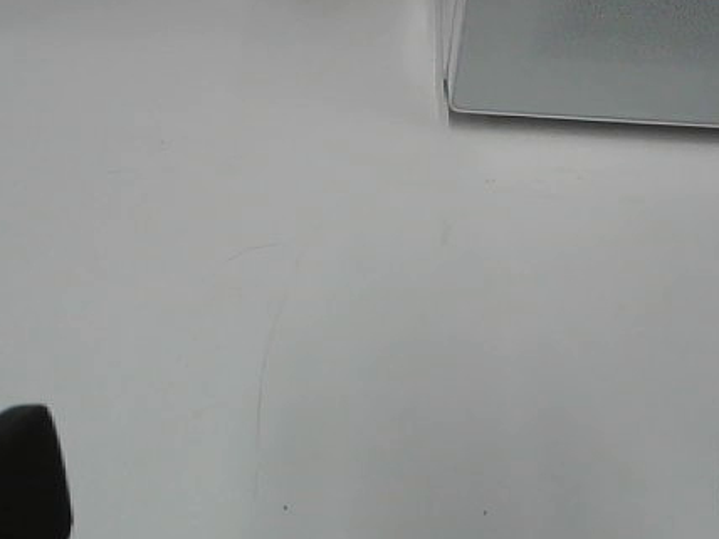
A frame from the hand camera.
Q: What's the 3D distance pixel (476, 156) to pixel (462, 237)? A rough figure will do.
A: roughly 7 centimeters
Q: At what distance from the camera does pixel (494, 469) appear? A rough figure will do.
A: Roughly 39 centimeters from the viewpoint.
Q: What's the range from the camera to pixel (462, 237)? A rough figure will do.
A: Its depth is about 48 centimeters.
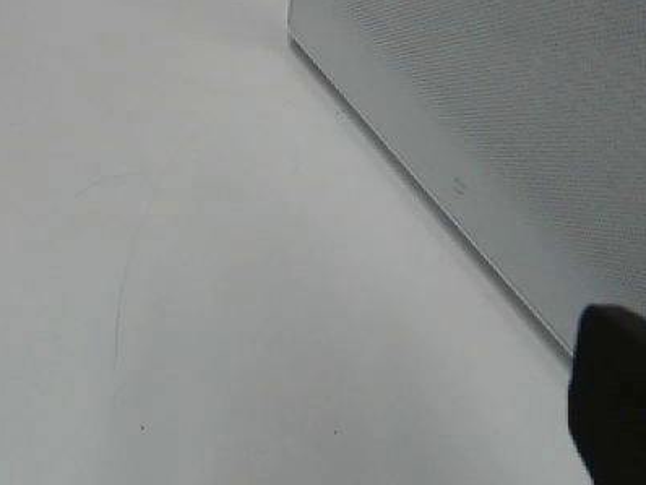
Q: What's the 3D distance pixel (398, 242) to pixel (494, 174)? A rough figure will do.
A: roughly 7 centimeters
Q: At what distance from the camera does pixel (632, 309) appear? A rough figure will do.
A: Roughly 38 centimeters from the viewpoint.
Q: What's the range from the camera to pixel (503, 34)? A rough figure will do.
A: Its depth is about 38 centimeters.
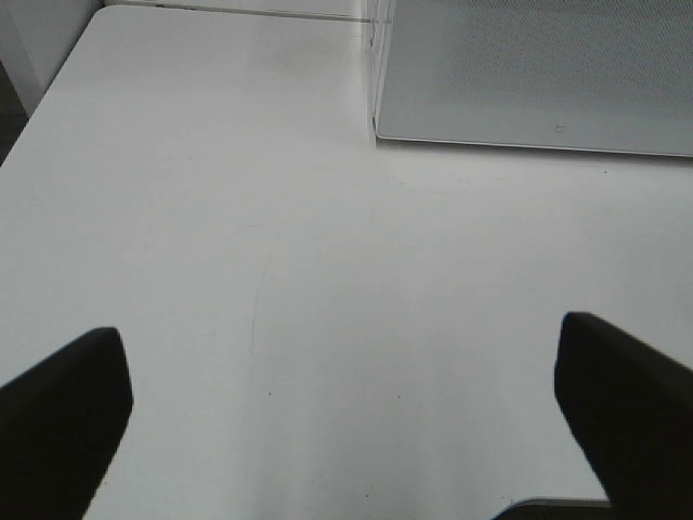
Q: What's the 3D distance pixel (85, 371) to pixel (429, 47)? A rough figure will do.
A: roughly 42 centimeters
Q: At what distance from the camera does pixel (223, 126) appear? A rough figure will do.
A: Roughly 56 centimeters from the viewpoint.
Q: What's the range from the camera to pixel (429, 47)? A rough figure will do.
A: Its depth is about 46 centimeters.
